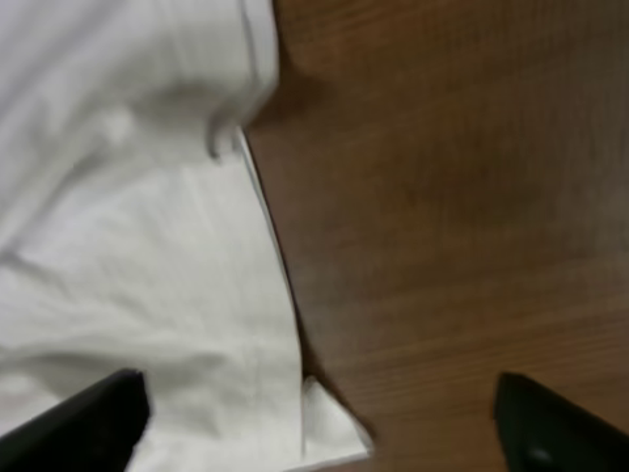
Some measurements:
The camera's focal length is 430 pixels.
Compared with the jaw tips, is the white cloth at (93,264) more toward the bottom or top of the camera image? top
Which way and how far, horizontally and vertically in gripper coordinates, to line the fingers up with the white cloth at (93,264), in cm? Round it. 10 centimeters left and 2 centimeters down
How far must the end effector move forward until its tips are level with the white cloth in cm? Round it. around 10 centimeters
